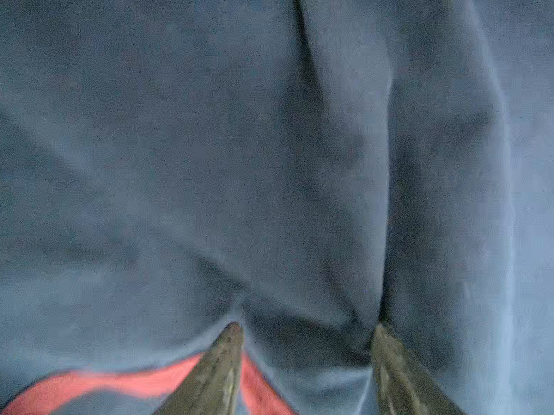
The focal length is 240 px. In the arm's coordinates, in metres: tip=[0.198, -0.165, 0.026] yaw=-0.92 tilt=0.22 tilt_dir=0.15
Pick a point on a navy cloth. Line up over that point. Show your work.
Navy cloth: at (214, 146)
Spot straight below the gripper: (297, 320)
Gap right in the image ≈ -0.031 m
Gap up in the image ≈ 0.070 m
Image right, in the arm's axes = (cos(yaw), sin(yaw)) = (cos(-0.92), sin(-0.92)) = (0.606, -0.796)
Image up, in the arm's axes = (-sin(yaw), cos(yaw)) = (0.796, 0.606)
Move = gap right × image right + gap up × image up = -0.031 × (0.606, -0.796) + 0.070 × (0.796, 0.606) = (0.037, 0.067) m
Target = tip + move = (0.198, -0.165) + (0.037, 0.067) = (0.235, -0.098) m
Length of the move = √(0.037² + 0.067²) = 0.077 m
Lined up to begin with (within 0.02 m)? 0.077 ≥ 0.02, so no
